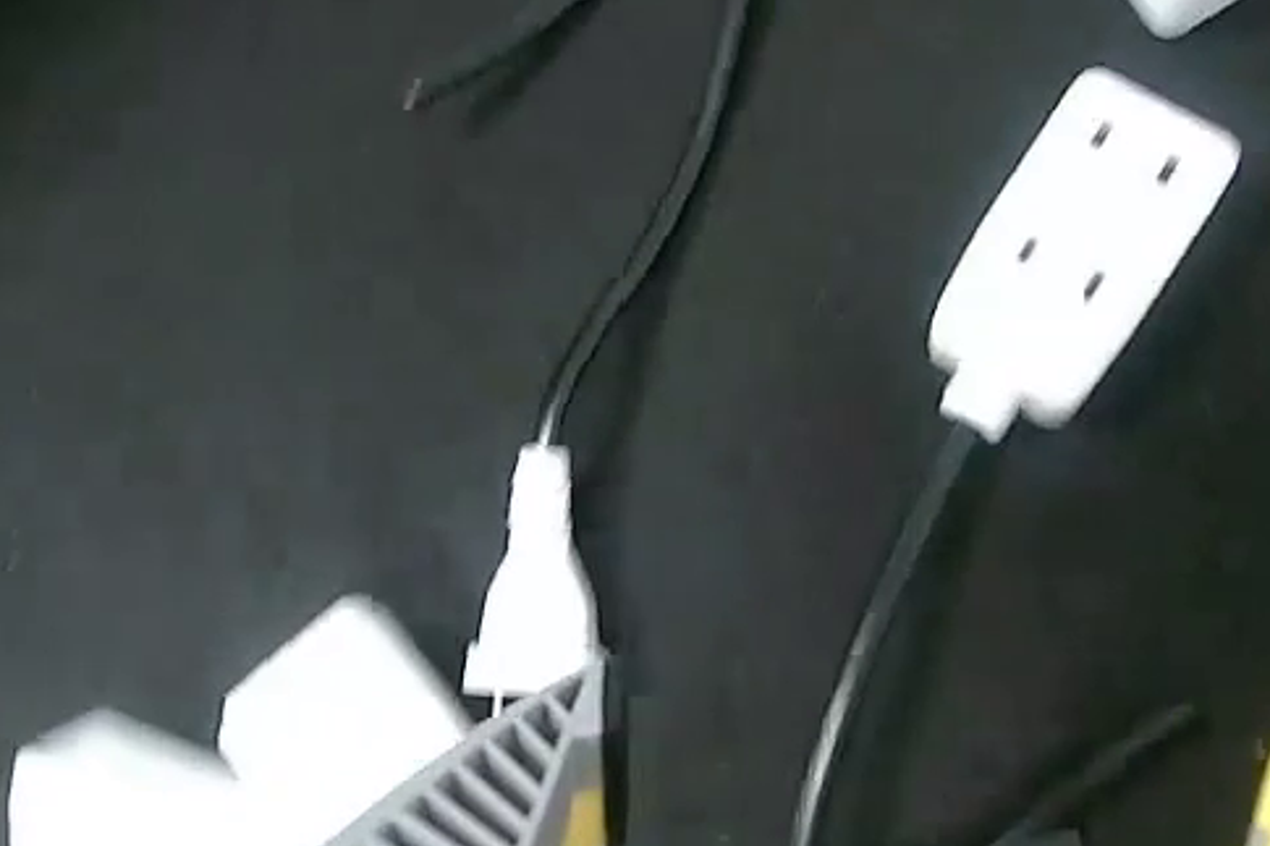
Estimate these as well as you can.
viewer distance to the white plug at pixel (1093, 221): 189mm
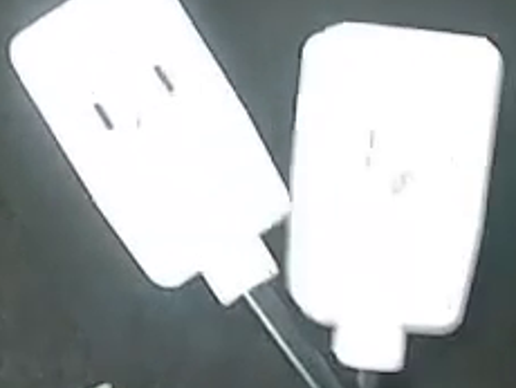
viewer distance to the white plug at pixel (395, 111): 162mm
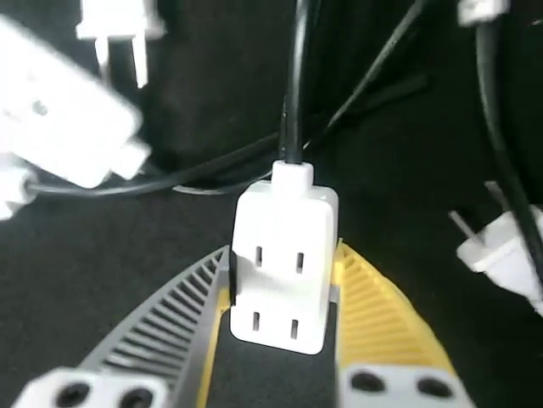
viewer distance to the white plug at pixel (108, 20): 117mm
